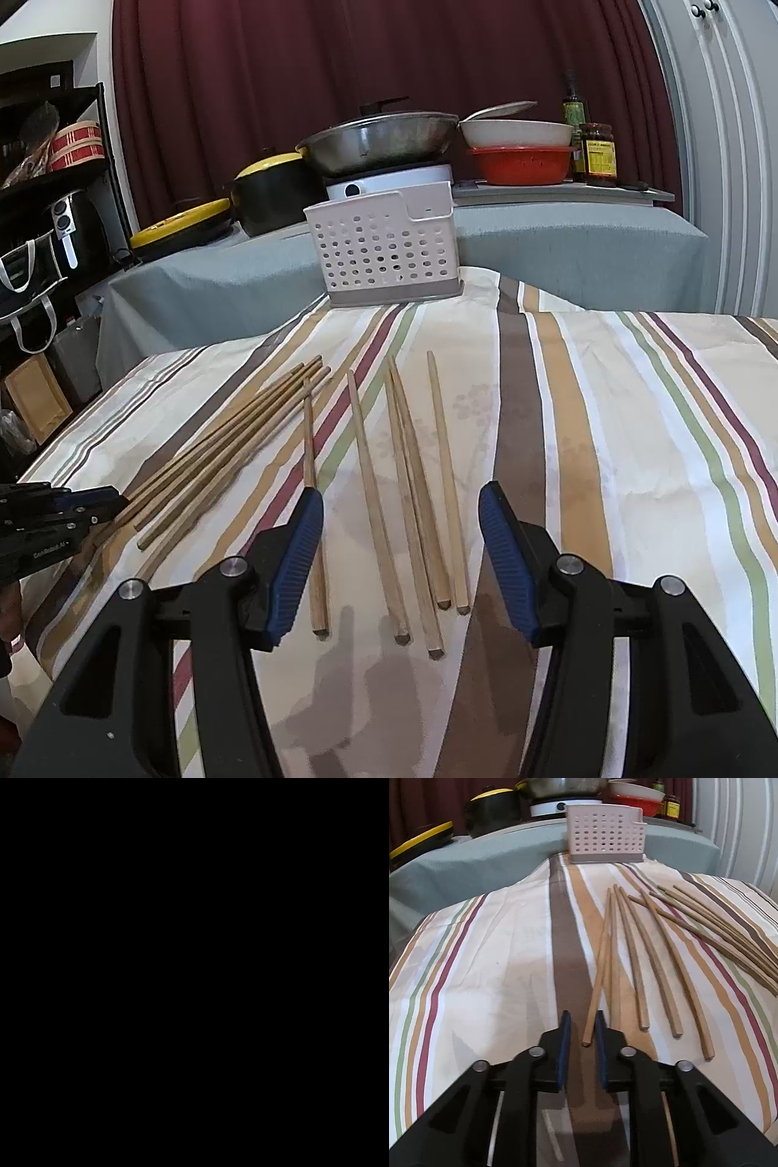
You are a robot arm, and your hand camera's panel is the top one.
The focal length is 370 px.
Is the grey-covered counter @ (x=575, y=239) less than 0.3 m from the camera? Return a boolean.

False

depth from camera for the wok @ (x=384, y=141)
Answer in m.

0.516

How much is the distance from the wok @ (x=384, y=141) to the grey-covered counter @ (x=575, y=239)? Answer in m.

0.350

